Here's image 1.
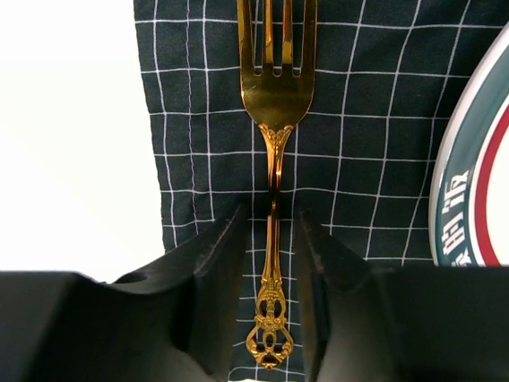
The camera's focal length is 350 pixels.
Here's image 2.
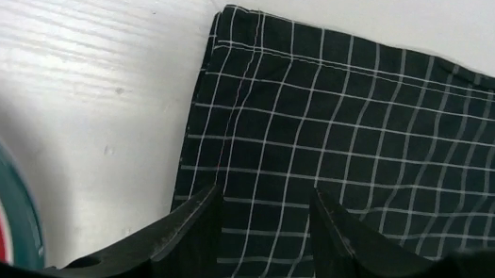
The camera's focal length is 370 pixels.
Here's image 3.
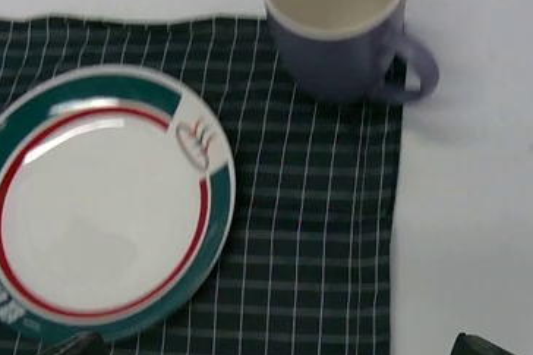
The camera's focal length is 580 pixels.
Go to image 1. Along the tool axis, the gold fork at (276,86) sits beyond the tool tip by 2 centimetres.
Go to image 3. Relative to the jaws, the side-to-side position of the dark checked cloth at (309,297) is 2 centimetres to the right.
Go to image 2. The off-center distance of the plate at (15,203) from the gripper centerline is 12 centimetres to the left.
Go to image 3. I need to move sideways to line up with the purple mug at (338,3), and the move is 3 centimetres to the right.
